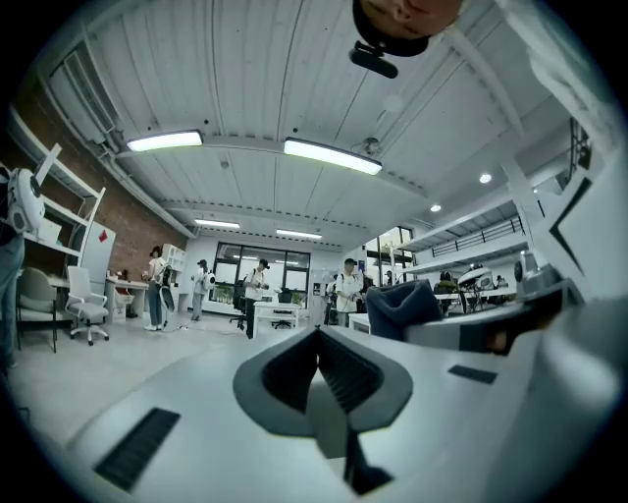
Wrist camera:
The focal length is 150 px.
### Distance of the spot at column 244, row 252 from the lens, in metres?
It's 4.713 metres away.

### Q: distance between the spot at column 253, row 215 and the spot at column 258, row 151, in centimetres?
approx 200.3 centimetres

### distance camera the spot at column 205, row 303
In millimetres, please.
I'd estimate 4121 millimetres.

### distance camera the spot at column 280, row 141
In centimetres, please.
About 167.5 centimetres.

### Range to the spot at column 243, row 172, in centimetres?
Estimated at 222.6 centimetres.

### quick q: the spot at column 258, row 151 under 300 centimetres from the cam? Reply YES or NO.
YES

